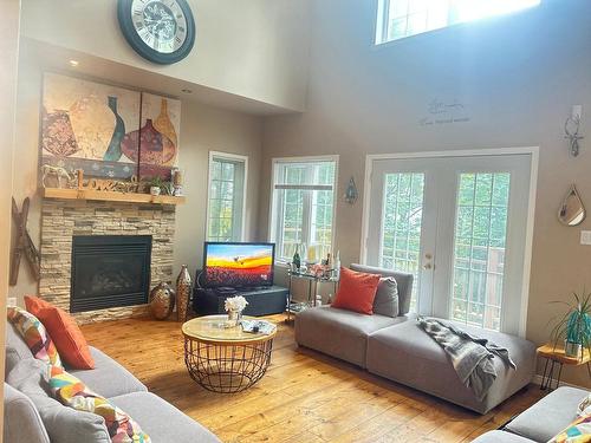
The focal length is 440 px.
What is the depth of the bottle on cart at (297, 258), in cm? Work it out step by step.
Edge pixels: (296, 244), (296, 270)
Real size: about 33.6 cm
Apparent size = 270 - 244 = 26 px
Distance from the camera = focal length * real size / apparent size = 440 * 33.6 / 26 = 568.6 cm
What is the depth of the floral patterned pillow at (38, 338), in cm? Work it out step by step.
Edge pixels: (15, 306), (61, 369)
Real size: about 40.9 cm
Apparent size = sqrt((61 - 15)^2 + (369 - 306)^2) = 78 px
Distance from the camera = focal length * real size / apparent size = 440 * 40.9 / 78 = 230.7 cm
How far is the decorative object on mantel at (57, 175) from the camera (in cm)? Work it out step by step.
Edge pixels: (40, 180), (73, 180)
Real size: about 33.8 cm
Apparent size = 73 - 40 = 33 px
Distance from the camera = focal length * real size / apparent size = 440 * 33.8 / 33 = 450.7 cm
